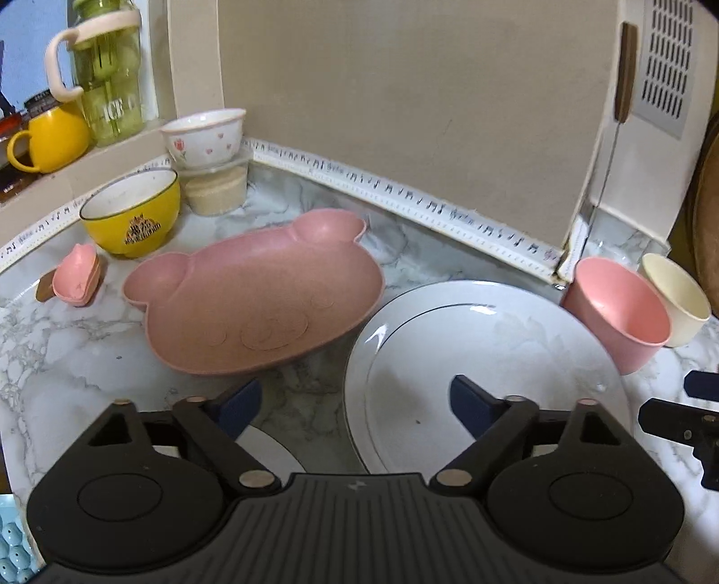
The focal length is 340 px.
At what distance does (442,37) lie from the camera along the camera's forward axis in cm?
19.6

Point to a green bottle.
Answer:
[108, 72]

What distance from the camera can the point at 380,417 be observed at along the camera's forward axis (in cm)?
20.7

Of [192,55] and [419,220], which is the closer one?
[419,220]

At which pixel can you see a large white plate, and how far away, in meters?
(485, 360), 0.246 meters

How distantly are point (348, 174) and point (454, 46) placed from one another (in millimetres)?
178

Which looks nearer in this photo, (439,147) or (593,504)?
(593,504)

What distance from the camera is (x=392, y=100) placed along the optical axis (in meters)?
0.260

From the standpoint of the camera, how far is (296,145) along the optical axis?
14.63 inches

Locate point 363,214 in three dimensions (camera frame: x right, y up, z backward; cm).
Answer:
(0.8, 8.7, -33.9)

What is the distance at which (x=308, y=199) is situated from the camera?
1.266ft

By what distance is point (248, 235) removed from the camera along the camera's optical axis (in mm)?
309

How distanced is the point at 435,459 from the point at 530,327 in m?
0.134

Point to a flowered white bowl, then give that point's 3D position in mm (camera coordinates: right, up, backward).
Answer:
(205, 137), at (-170, 182, -321)

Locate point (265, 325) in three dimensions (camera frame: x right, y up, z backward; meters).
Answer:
(-0.072, -0.021, -0.265)

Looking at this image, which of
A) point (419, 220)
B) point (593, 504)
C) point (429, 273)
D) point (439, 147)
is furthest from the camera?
point (429, 273)

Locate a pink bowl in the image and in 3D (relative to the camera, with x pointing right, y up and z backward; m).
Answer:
(616, 310), at (0.266, -0.012, -0.268)

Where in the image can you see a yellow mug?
(50, 135)

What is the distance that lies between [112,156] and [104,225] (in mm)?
145

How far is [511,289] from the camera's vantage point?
0.256 metres

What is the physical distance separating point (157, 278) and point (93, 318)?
3.50 inches

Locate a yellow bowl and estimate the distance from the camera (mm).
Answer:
(133, 216), 279 mm

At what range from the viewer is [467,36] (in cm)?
18.4
